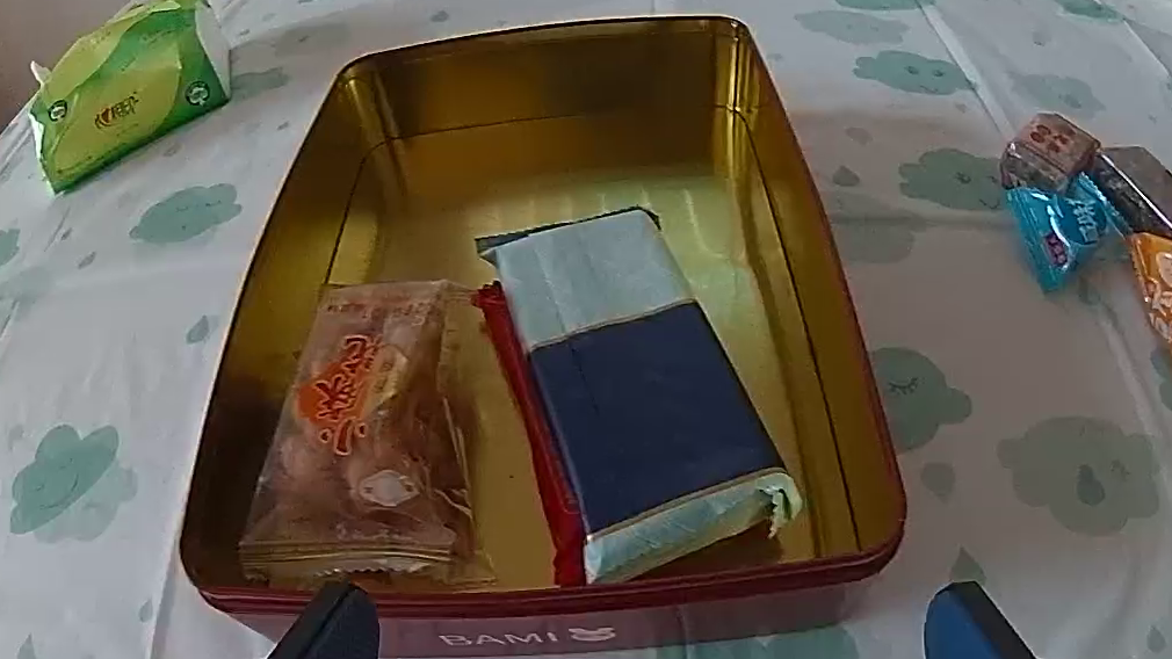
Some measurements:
Hit the green tissue pack sideways toward the nearest side edge of the frame. Which way is that, right or left?
left
Which is horizontally closer to the image's left edge, the green tissue pack or the brown pastry packet at pixel x=368, y=427?
the green tissue pack
Suppose the blue-and-white packet at pixel x=646, y=381 gets packed so it sits right over the brown pastry packet at pixel x=368, y=427. In the photo, does the blue-and-white packet at pixel x=646, y=381 move left or right?
left
Suppose both were swapped for identical balls at the same spots. Which ball would appear larger, the green tissue pack or the blue-and-white packet at pixel x=646, y=381?
the blue-and-white packet
In image coordinates where y increases downward, which object has the smaller y value: the brown pastry packet at pixel x=368, y=427 or the green tissue pack?
the green tissue pack
